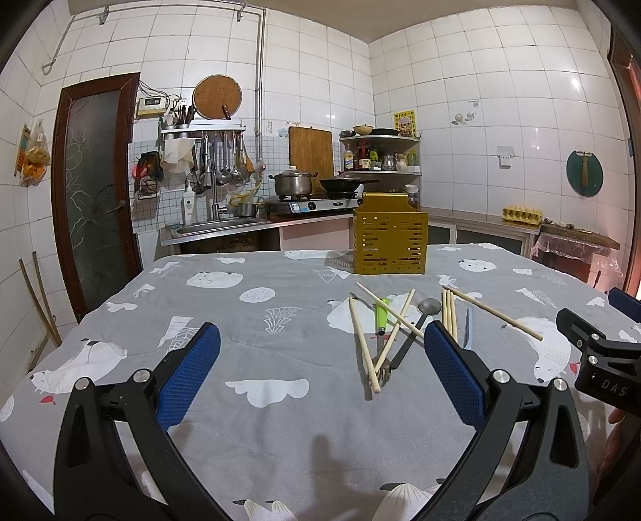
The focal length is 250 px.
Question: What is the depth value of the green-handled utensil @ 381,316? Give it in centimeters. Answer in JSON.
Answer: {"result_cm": 32.5}

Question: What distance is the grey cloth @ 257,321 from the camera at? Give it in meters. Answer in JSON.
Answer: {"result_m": 0.328}

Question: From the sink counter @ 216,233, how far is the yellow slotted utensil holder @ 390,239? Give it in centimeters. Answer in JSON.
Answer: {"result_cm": 86.2}

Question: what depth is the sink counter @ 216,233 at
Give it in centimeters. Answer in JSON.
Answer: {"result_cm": 107.9}

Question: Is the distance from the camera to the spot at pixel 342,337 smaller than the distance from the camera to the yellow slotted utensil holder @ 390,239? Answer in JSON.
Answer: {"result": true}

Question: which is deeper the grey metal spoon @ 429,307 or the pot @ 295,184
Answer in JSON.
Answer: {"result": "pot"}

